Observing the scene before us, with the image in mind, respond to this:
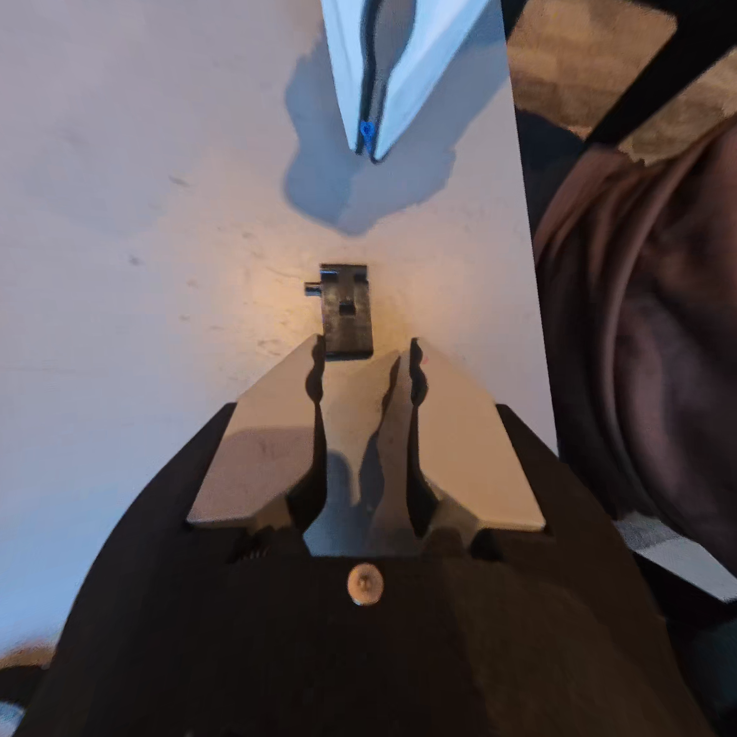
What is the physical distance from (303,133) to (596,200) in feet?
0.91

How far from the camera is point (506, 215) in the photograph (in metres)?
0.18

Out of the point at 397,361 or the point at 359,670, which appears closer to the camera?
the point at 359,670

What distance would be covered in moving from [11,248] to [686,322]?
13.96 inches

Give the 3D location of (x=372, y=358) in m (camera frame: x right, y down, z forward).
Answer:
(0.002, -0.005, 0.161)

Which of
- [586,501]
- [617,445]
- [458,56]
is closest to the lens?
[586,501]

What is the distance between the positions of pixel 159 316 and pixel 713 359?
0.30 metres

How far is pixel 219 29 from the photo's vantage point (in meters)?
0.15

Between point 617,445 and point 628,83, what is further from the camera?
point 628,83

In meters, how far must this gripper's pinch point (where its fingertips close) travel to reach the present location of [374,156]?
0.08

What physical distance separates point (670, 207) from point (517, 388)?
0.578 ft

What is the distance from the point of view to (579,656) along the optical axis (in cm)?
4.3

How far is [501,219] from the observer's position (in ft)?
0.60

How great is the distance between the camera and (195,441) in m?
0.08

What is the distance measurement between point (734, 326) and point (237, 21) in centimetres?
31.1

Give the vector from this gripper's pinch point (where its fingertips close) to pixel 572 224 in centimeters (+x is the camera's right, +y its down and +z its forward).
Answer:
(19.0, -11.9, 13.6)

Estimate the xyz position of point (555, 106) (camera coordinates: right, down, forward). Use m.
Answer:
(0.636, -0.889, 1.050)

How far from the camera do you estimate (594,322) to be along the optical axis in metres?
0.24

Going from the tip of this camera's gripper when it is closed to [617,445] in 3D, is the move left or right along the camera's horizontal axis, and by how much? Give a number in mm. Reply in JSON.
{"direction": "right", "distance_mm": 192}

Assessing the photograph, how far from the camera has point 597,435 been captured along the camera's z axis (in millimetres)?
255

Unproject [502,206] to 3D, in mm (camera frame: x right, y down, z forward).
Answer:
(80, -97, 184)

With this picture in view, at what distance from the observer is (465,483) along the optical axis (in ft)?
0.23

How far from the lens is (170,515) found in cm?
6.4

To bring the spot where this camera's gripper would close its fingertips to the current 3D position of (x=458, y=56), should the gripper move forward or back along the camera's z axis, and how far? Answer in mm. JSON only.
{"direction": "forward", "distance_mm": 31}

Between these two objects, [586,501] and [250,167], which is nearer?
[586,501]

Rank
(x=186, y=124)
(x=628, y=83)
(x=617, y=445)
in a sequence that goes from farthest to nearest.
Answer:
1. (x=628, y=83)
2. (x=617, y=445)
3. (x=186, y=124)

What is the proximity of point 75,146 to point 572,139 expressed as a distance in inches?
16.01
